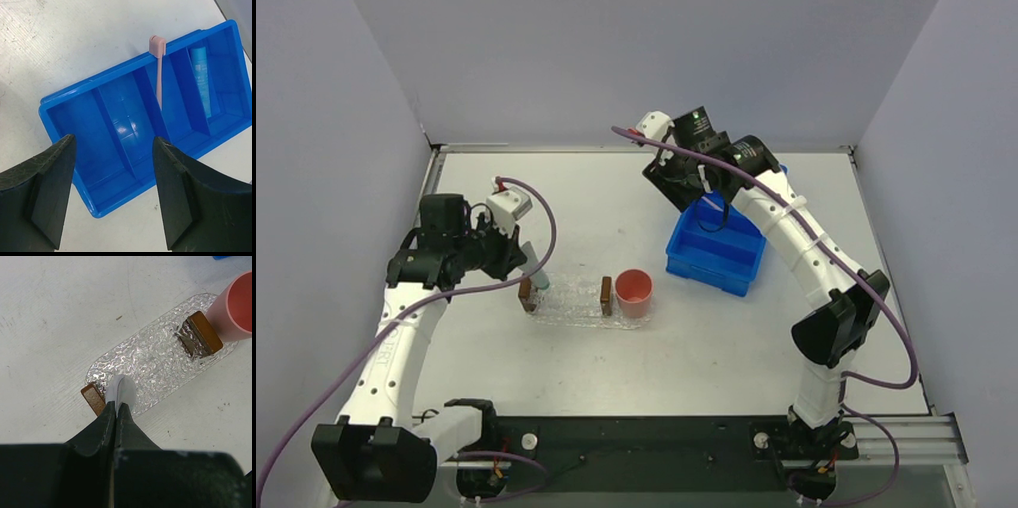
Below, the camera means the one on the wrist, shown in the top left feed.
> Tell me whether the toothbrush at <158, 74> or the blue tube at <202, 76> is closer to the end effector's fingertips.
toothbrush
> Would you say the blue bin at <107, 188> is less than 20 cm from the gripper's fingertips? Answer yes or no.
No.
